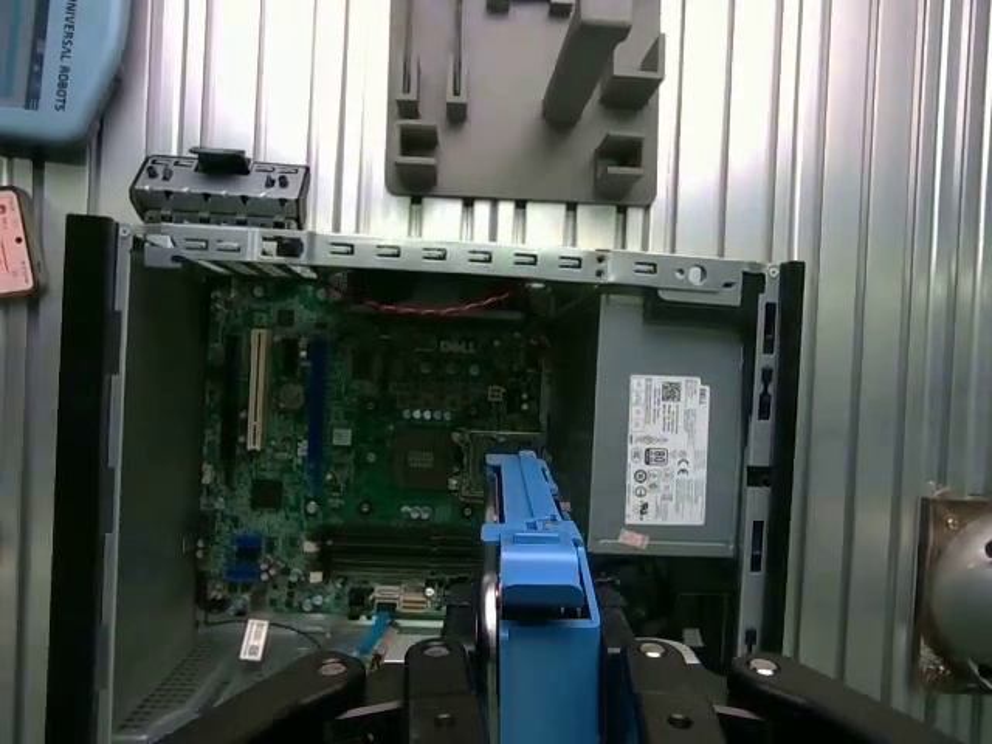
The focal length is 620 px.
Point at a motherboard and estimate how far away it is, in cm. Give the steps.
Position in the image: (388, 417)
Endpoints: (205, 439), (487, 452)
Size in the image = sqrt((487 - 205)^2 + (452 - 439)^2) = 282 px
True size ≈ 20.4 cm
Distance from the camera = focal length * true size / size in the image = 620 * 20.4 / 282 = 44.9 cm
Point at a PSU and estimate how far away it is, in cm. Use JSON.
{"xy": [665, 433], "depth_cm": 31.9}
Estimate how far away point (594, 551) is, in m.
0.32
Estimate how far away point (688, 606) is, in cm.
32.5
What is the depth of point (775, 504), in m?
0.31
